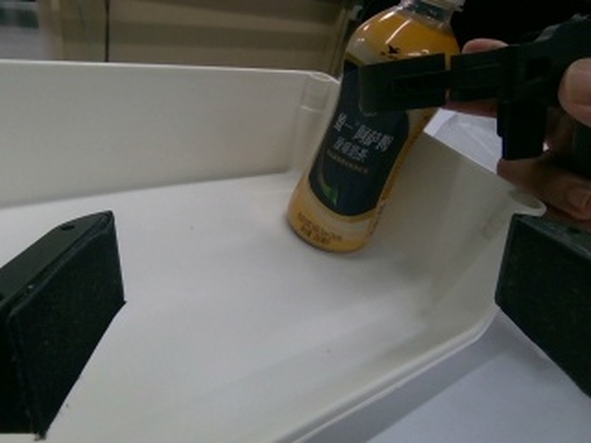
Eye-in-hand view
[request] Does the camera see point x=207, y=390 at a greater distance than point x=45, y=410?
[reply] Yep
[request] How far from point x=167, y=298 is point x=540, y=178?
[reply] About 20.0 cm
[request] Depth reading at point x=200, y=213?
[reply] About 26.9 cm
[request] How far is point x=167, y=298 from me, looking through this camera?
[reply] About 20.6 cm
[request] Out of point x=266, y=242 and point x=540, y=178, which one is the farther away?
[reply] Point x=266, y=242
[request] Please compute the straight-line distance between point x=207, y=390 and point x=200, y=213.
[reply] About 12.8 cm
